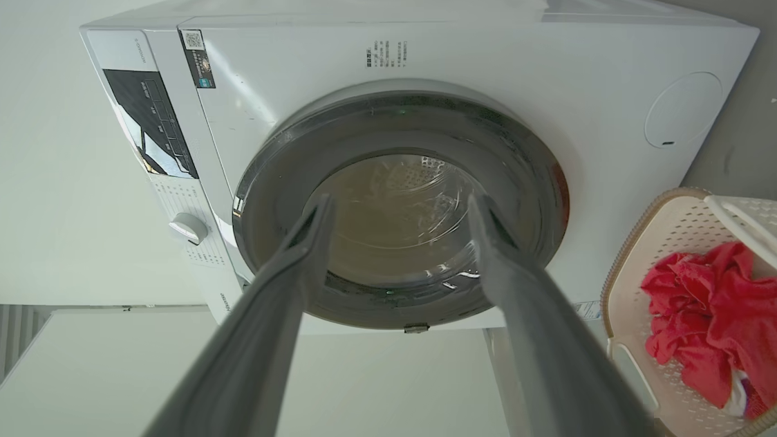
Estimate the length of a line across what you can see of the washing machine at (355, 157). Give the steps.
Physical span ≈ 83.3 cm
Edge pixels: (139, 161), (696, 152)
Apparent span = √((696 − 139)² + (161 − 152)²) = 557 px
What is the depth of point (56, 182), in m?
1.11
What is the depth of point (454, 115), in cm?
38.9
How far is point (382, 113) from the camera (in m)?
0.38
